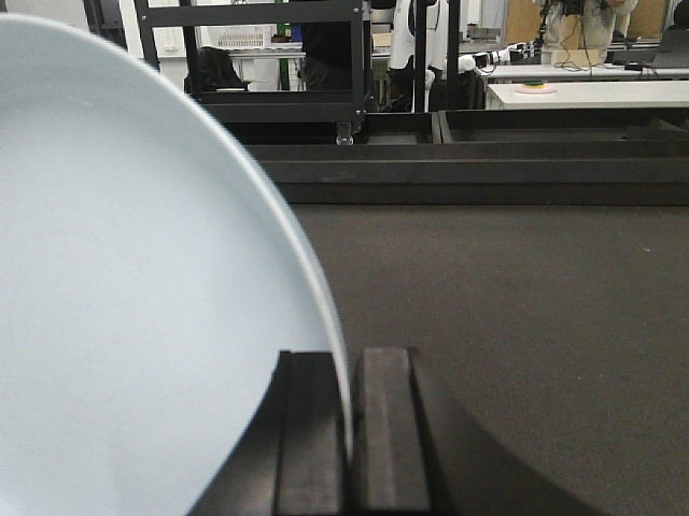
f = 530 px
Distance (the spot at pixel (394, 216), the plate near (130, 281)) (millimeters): 858
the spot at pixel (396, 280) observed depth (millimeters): 767
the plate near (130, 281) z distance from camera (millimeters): 150
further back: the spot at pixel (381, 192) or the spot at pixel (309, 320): spot at pixel (381, 192)
